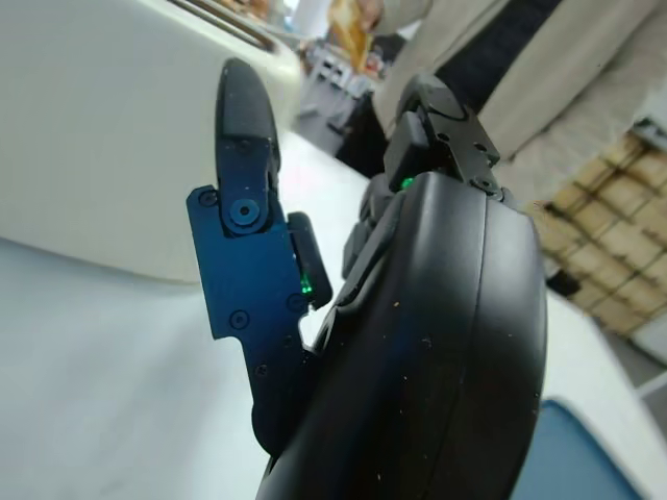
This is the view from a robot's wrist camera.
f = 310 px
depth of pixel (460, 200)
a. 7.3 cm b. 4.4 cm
a
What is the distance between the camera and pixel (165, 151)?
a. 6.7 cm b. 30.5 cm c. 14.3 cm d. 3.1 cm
c
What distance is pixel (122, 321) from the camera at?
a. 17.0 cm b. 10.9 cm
a
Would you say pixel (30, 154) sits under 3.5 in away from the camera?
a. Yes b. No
b
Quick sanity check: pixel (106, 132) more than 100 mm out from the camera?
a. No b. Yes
b
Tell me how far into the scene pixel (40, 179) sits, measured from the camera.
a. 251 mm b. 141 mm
b
